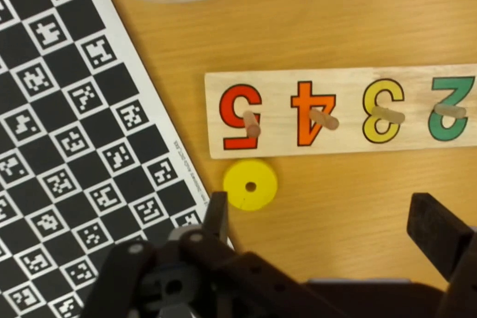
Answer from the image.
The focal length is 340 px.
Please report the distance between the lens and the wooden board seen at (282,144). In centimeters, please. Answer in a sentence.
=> The wooden board seen at (282,144) appears at a camera distance of 21.7 centimeters.
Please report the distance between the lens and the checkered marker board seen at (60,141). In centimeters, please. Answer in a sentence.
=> The checkered marker board seen at (60,141) appears at a camera distance of 20.7 centimeters.
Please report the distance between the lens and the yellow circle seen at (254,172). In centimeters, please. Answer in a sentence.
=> The yellow circle seen at (254,172) appears at a camera distance of 22.3 centimeters.
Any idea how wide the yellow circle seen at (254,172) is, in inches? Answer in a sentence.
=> The true width of the yellow circle seen at (254,172) is 1.5 inches.
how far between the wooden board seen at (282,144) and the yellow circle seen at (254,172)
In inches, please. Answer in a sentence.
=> A string stretched from the wooden board seen at (282,144) to the yellow circle seen at (254,172) would measure 1.0 inches.
